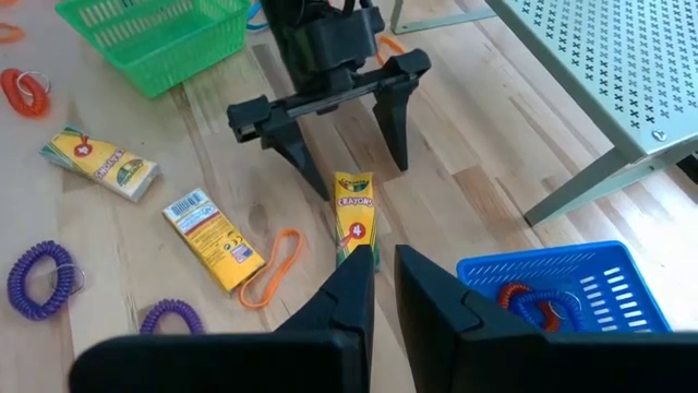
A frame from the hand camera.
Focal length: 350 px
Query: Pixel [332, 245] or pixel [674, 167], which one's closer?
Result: pixel [332, 245]
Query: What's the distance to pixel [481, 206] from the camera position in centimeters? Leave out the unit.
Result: 36
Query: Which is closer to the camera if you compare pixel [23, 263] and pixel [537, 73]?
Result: pixel [23, 263]
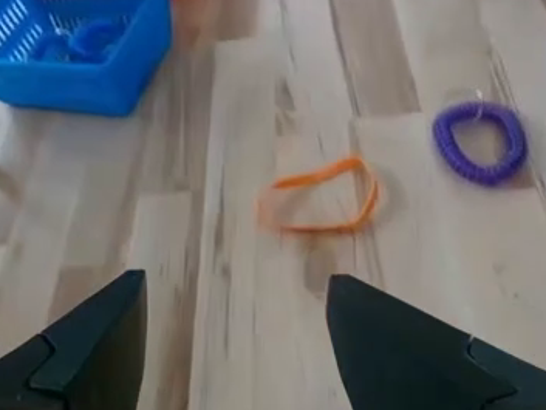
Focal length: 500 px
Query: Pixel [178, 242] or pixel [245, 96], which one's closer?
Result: pixel [178, 242]
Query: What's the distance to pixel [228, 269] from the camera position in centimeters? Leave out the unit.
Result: 27
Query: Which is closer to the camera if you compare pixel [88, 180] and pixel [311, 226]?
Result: pixel [311, 226]
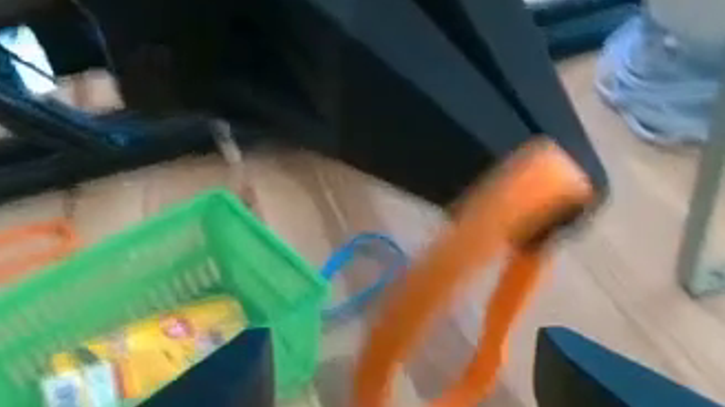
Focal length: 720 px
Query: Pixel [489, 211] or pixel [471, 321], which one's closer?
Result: pixel [489, 211]
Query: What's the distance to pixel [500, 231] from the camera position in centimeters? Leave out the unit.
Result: 9
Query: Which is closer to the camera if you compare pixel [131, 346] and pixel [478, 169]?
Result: pixel [478, 169]
